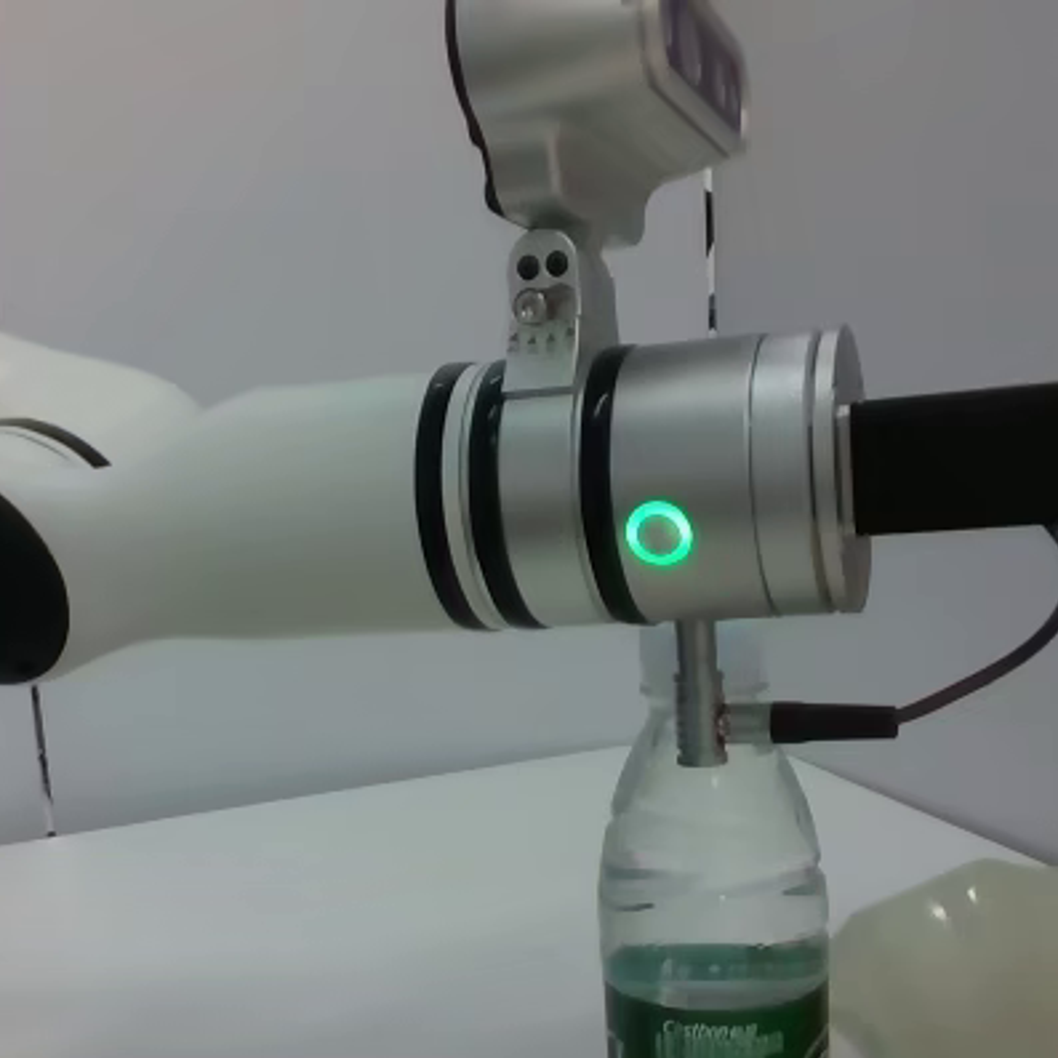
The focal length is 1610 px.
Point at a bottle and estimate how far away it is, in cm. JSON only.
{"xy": [715, 912], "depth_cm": 40.8}
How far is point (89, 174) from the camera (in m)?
0.822
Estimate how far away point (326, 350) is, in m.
0.878
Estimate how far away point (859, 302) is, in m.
0.824
